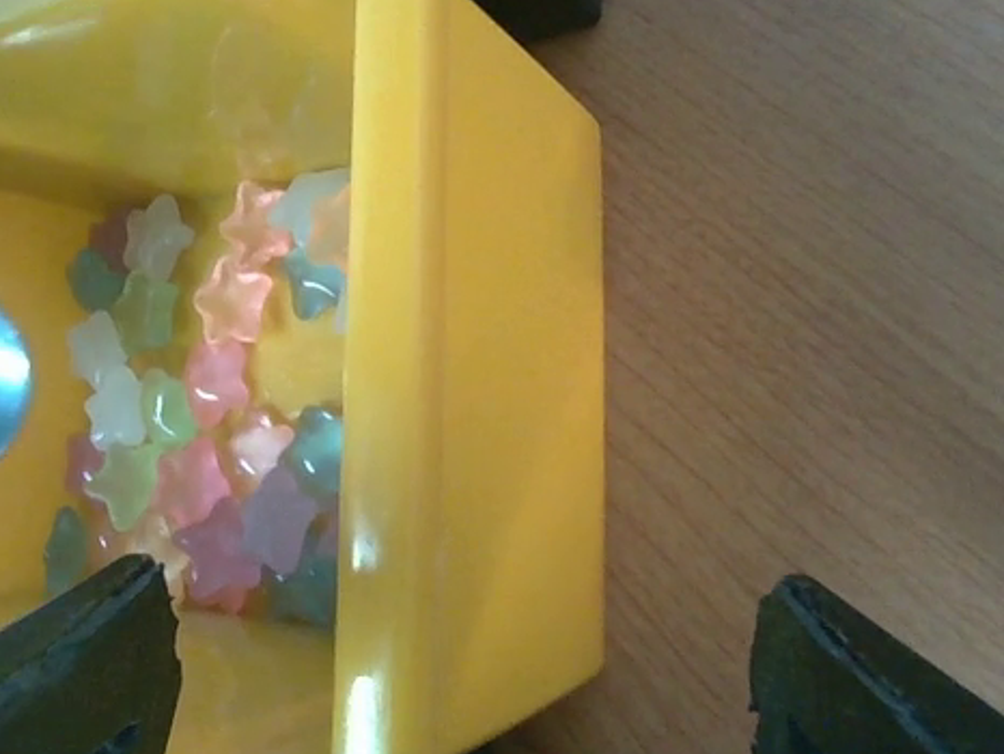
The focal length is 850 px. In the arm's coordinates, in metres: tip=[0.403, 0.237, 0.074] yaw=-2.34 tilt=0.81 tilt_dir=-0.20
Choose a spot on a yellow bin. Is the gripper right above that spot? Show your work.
Yellow bin: pixel (276, 26)
Going straight down, the gripper lands at: (471, 614)
Offset right in the image ≈ -0.034 m
Offset up in the image ≈ 0.083 m
Image right, in the arm's axes = (cos(yaw), sin(yaw)) = (cos(-2.34), sin(-2.34)) = (-0.696, -0.718)
Image up, in the arm's axes = (-sin(yaw), cos(yaw)) = (0.718, -0.696)
Move = offset right × image right + offset up × image up = -0.034 × (-0.696, -0.718) + 0.083 × (0.718, -0.696) = (0.083, -0.033) m
Target = tip + move = (0.403, 0.237) + (0.083, -0.033) = (0.486, 0.204) m
Distance to move = √(0.083² + (-0.033)²) = 0.089 m
Lined up (within 0.02 m)? 0.089 ≥ 0.02, so no
